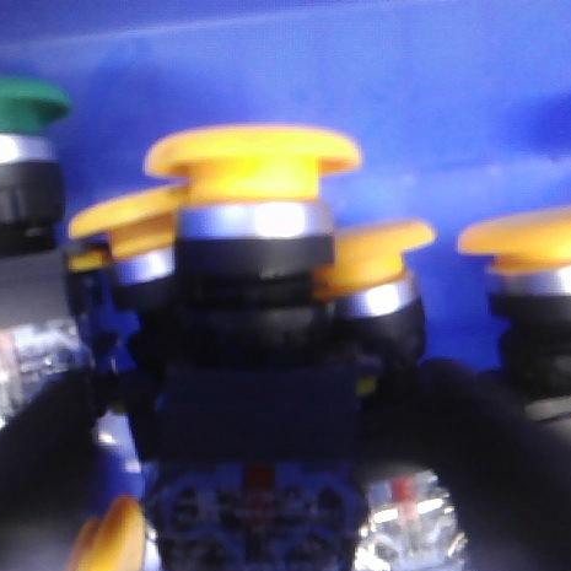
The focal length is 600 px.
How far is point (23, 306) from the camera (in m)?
0.125
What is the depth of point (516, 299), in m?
0.131
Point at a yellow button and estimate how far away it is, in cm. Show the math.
Position in the image: (563, 236)
Opposite edges: (549, 208), (559, 267)
Apparent size = sqrt((559 - 549)**2 + (267 - 208)**2) = 60 px
Actual size ~ 1.3 cm
Distance = focal length * actual size / apparent size = 600 * 1.3 / 60 = 13.0 cm
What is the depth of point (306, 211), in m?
0.096
